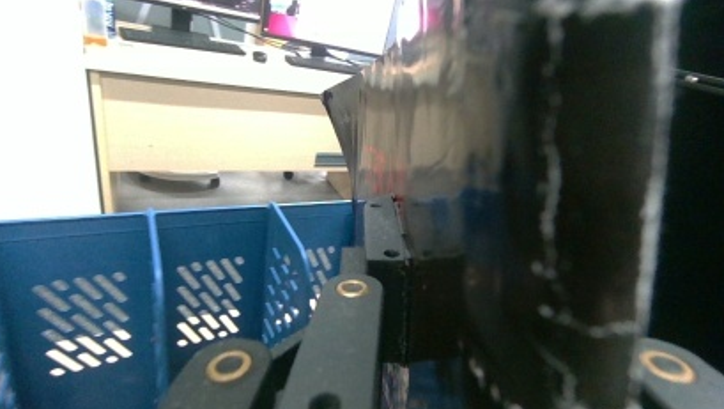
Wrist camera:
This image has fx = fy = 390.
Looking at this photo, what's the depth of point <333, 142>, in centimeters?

About 172.8 centimeters.

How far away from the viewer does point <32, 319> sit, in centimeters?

About 25.0 centimeters.

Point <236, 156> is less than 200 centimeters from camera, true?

Yes.

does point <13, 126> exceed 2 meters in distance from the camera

No.

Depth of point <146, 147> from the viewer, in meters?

About 1.386 meters.

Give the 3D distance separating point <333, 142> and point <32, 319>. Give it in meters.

About 1.522 meters.

